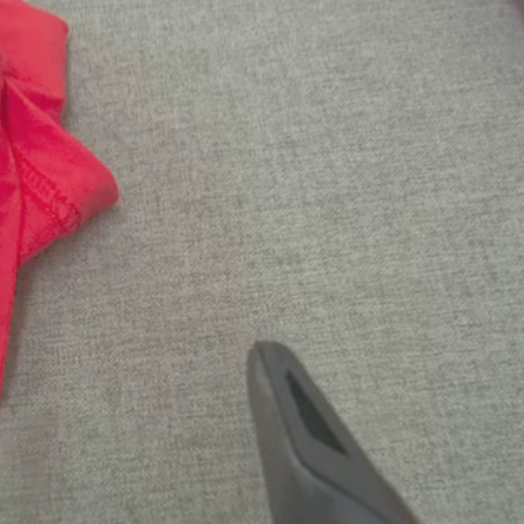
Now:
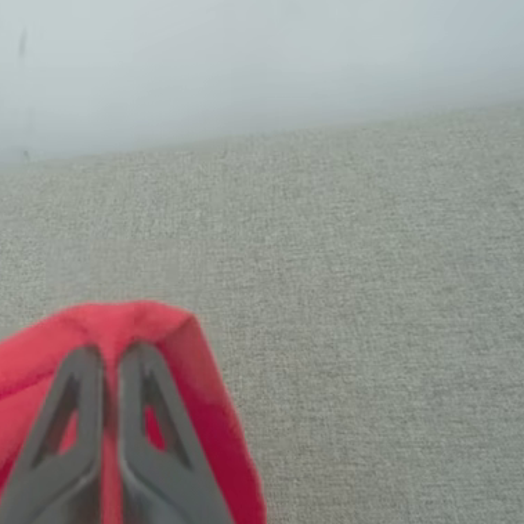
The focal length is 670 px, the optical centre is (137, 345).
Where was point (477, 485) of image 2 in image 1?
out of view
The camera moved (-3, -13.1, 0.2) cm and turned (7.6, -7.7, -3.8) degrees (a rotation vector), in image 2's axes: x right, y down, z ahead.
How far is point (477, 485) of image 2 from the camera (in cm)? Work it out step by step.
Same point in image 1: out of view, so can't triangulate
Estimated depth: about 21.7 cm
